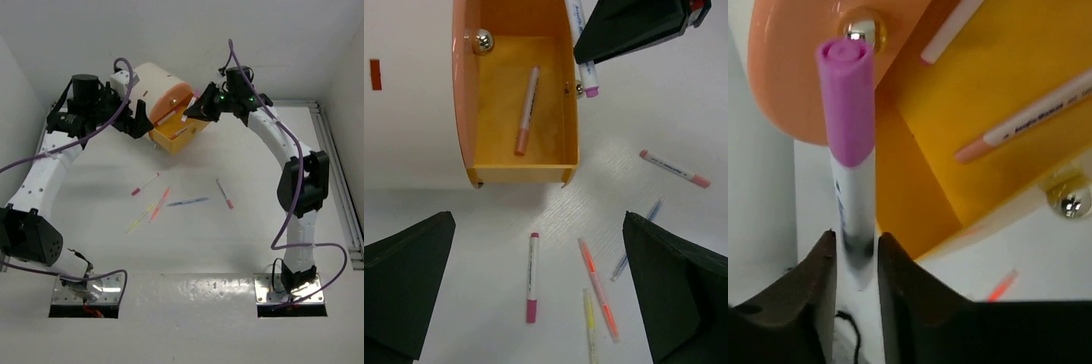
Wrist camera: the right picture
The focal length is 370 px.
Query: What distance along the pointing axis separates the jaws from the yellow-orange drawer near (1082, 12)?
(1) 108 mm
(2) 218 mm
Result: 1
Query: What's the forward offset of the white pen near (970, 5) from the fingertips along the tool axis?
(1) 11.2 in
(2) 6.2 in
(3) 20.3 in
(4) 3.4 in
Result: 2
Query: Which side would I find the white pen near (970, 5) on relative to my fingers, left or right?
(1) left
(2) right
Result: 2
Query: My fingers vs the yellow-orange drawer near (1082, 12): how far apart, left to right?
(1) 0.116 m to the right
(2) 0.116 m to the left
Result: 1
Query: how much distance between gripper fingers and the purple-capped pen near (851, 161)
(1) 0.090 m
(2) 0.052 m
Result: 2
